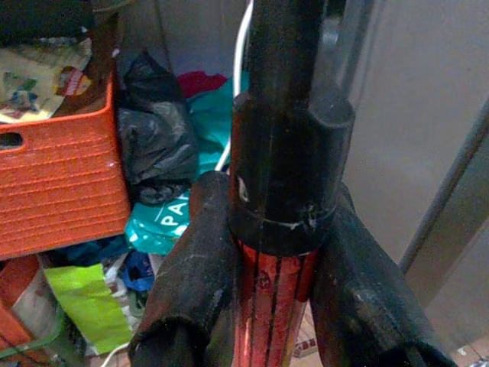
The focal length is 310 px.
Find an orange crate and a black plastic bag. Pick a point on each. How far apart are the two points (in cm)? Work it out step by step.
Orange crate: at (57, 192), depth ~ 38.7 cm
Black plastic bag: at (157, 141), depth ~ 42.3 cm
Gap in the image plane ~ 13.3 cm
Depth gap = 42.3 - 38.7 = 3.6 cm
Distance = sqrt(gap in the image plane**2 + depth gap**2) = sqrt(13.3**2 + 3.6**2) = 13.8 cm
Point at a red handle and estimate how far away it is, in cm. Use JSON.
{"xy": [269, 306], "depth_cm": 7.7}
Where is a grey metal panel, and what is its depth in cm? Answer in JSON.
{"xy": [412, 130], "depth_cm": 39.1}
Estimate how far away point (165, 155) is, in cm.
43.8
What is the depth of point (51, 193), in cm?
38.4
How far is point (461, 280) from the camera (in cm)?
43.3
